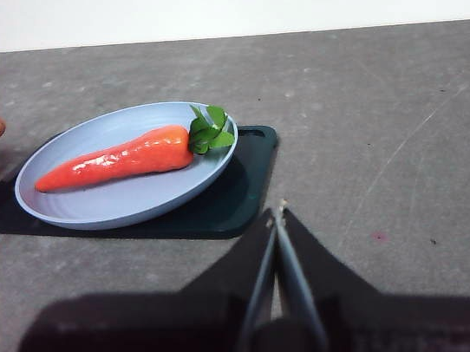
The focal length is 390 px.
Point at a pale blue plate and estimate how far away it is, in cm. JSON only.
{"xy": [124, 202], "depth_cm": 34.3}
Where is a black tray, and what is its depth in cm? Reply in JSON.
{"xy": [224, 209], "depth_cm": 32.4}
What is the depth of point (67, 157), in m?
0.394
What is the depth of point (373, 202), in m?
0.318
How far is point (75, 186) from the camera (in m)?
0.363
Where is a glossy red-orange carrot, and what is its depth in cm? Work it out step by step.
Position in the image: (160, 150)
Endpoints: (53, 169), (187, 144)
Apparent span = √((187 − 53)² + (169 − 144)²) = 136 px
True span ≈ 12.0 cm
Distance from the camera = focal length × true span ÷ apparent span = 390 × 12.0 ÷ 136 = 34.4 cm
